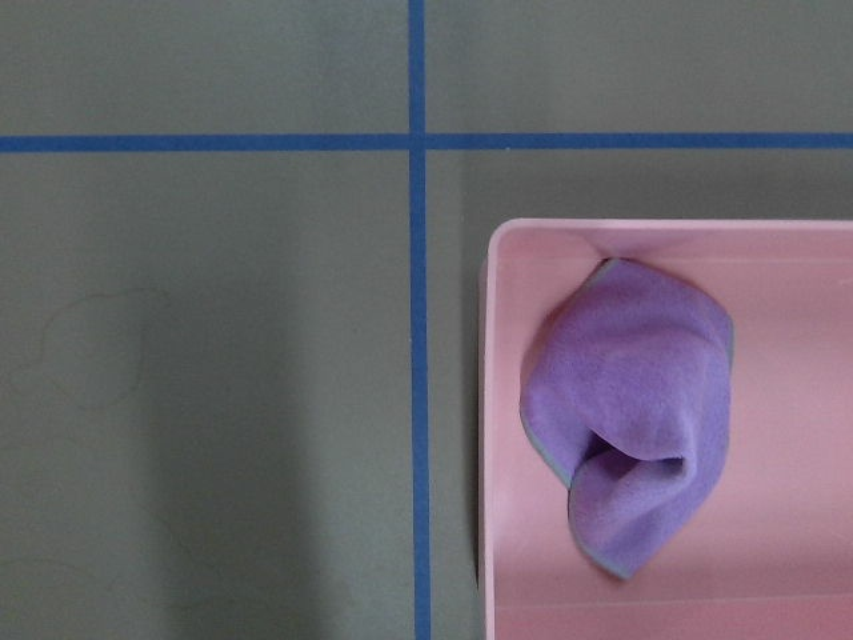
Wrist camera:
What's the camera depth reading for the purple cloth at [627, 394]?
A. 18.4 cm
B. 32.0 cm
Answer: B
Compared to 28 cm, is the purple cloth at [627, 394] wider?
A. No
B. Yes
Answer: A
